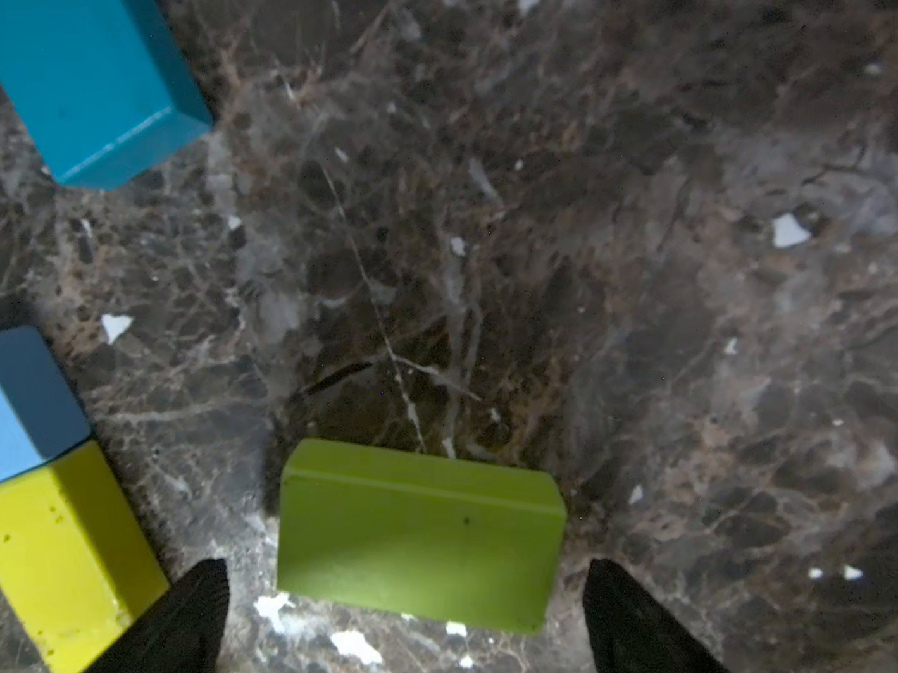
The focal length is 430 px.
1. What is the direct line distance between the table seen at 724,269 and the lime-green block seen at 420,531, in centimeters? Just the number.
8.2
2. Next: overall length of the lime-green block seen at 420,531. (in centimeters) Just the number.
5.9
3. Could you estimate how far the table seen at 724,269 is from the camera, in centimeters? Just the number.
9.0
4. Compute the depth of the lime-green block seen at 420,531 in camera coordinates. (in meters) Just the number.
0.090
